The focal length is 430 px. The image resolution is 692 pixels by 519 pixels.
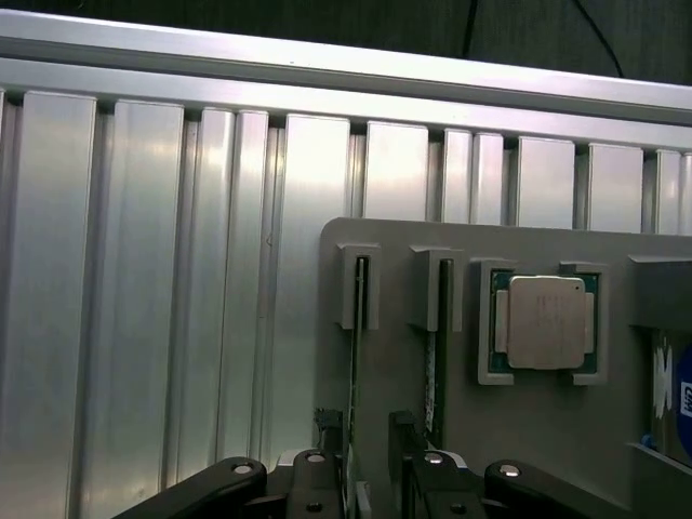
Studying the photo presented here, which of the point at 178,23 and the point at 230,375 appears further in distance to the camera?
the point at 178,23

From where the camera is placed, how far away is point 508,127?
21.9cm

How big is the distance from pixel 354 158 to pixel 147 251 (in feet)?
0.357

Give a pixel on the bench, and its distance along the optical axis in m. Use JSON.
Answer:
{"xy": [142, 271], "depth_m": 0.197}

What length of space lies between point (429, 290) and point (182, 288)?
0.376 ft

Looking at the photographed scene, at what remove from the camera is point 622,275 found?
0.709 feet

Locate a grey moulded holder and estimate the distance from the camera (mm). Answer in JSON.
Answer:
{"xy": [411, 281], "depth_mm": 203}

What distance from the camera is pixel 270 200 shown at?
0.207 metres

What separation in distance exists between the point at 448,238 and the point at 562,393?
0.315 ft

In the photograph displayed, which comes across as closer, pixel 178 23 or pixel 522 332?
pixel 522 332

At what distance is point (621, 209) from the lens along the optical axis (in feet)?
0.736

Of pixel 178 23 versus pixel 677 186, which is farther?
pixel 178 23

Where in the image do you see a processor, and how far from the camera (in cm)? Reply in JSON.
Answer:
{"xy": [546, 320], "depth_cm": 19.6}

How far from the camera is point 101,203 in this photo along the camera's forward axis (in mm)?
198

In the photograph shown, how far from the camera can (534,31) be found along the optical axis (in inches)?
45.34

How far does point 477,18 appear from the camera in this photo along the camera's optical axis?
113.1 centimetres

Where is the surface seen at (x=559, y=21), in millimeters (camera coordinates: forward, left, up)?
(1164, -593, 673)

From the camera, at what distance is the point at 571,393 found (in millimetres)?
210

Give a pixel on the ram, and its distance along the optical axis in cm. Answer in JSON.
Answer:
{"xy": [356, 358], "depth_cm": 18.3}

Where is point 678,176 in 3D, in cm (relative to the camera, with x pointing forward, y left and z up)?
(23.0, -18.2, 4.8)

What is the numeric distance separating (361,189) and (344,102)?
4.4 cm
